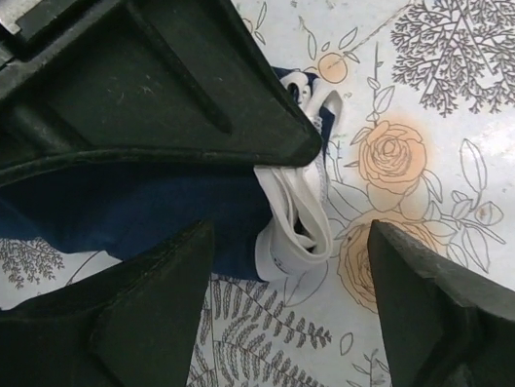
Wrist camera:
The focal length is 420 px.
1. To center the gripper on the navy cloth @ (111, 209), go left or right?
Left.
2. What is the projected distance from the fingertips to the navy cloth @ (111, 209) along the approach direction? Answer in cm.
About 1.5 cm.
